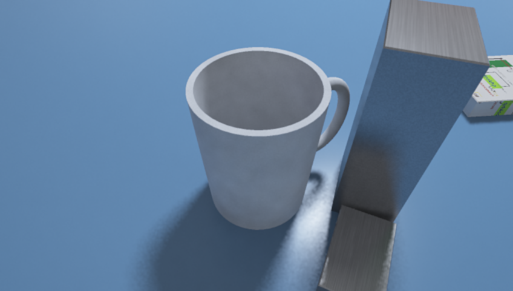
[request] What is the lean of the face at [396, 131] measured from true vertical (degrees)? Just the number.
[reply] 0
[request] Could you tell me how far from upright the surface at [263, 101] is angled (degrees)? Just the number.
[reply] 3
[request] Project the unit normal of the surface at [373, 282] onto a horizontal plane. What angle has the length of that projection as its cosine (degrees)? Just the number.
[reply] 90
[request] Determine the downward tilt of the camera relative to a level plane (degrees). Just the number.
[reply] 47
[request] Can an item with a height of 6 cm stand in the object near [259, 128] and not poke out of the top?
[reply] yes
